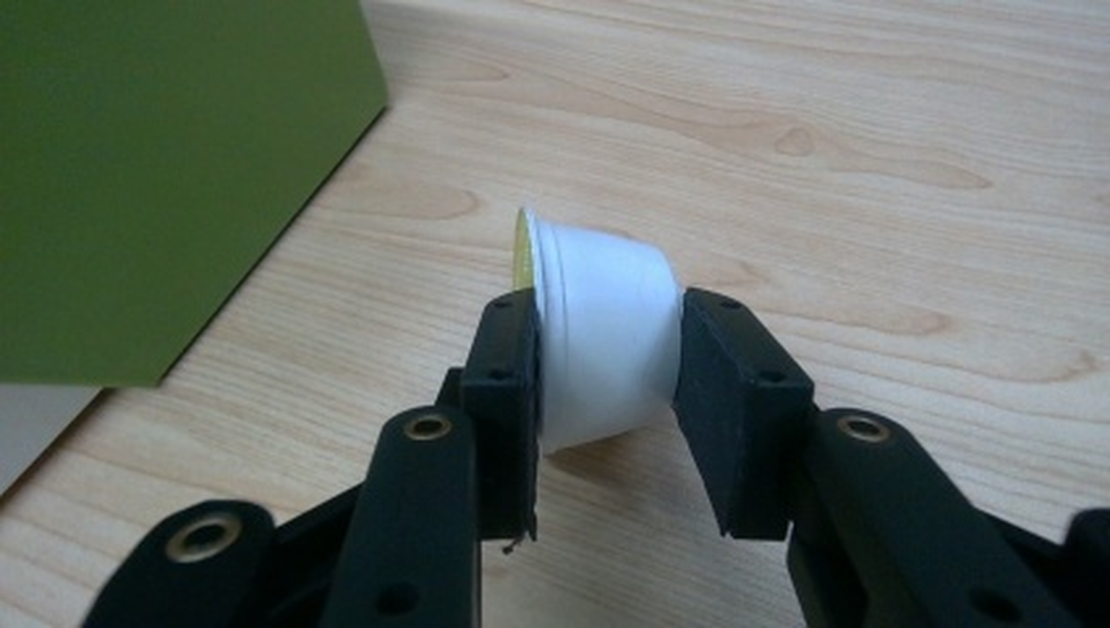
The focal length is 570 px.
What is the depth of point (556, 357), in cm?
9.3
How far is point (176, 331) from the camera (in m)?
0.146
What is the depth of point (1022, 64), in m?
0.208
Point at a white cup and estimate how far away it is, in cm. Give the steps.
Position in the image: (598, 276)
Opposite edges: (587, 231), (620, 430)
Size in pixels = √((620 - 587)² + (430 - 231)²) = 202 px
True size ≈ 3.8 cm
Distance from the camera = focal length · true size / size in pixels = 570 · 3.8 / 202 = 10.7 cm
